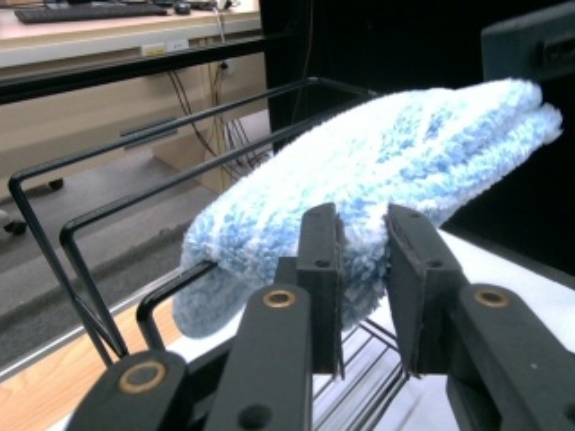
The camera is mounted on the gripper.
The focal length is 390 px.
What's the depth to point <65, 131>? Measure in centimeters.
Estimated at 126.6 cm.
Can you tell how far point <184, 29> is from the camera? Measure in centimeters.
134.8 cm.
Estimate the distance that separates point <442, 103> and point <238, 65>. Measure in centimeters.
Best guess: 155.6 cm.
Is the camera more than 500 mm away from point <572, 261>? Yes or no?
Yes.
